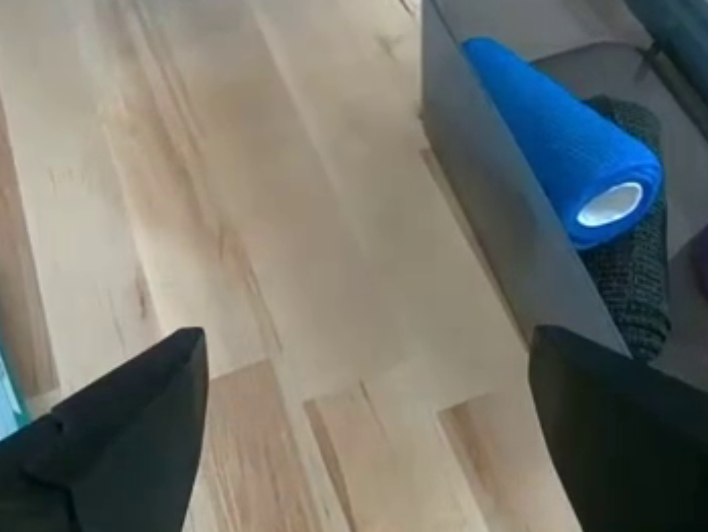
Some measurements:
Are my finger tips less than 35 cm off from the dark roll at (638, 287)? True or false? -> true
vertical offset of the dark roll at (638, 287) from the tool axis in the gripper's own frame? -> down: 4.3 cm
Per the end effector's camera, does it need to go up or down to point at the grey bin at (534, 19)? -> up
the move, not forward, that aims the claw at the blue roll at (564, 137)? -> right: 7.2 cm / up: 1.0 cm
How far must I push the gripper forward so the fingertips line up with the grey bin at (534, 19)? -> 22.9 cm
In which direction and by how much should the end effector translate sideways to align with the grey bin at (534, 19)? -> right: 8.9 cm
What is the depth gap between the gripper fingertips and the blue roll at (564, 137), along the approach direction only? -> 12.7 cm
